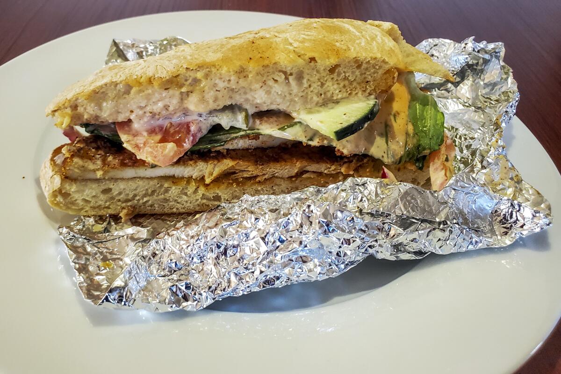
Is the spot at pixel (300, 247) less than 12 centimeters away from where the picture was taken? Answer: Nope
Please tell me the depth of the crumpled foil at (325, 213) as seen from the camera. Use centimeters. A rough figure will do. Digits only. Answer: 21
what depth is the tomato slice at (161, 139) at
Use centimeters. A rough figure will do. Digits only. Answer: 23
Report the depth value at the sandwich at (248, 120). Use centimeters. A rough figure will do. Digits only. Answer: 24
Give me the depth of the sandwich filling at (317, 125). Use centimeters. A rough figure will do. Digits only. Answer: 23
